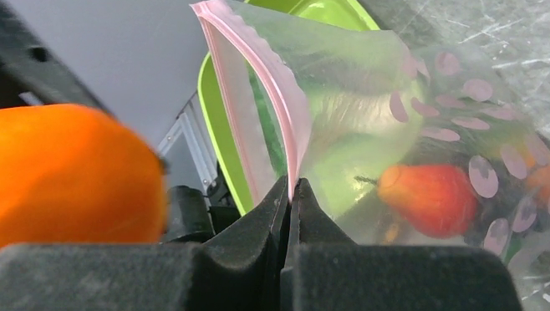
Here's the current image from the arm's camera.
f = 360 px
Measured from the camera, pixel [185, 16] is 0.607 meters away.
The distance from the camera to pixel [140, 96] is 0.701 meters.
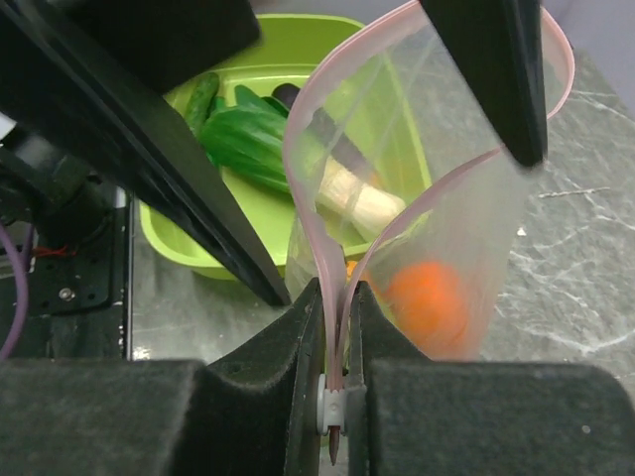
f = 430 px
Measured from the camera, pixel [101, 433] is 0.031 meters away.
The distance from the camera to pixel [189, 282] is 0.453 meters.
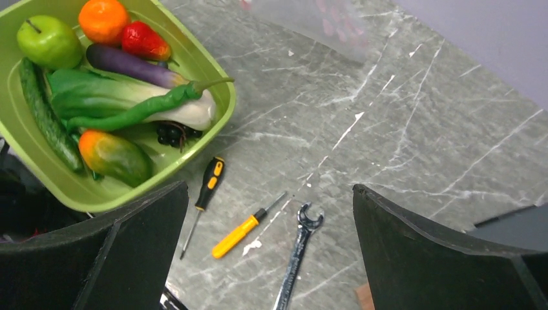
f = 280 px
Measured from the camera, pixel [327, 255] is 0.435 meters away.
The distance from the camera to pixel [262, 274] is 0.417 meters.
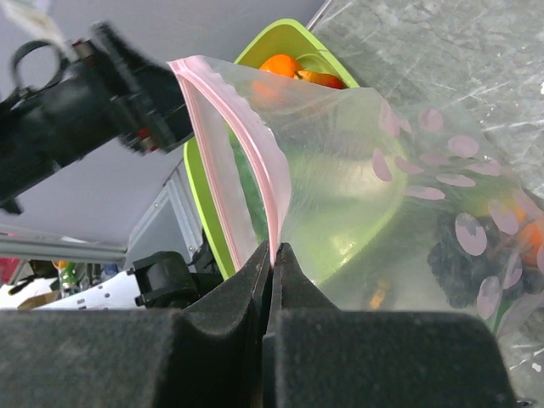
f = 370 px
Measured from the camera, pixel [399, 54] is 0.460 meters away.
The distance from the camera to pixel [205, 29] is 0.573 meters.
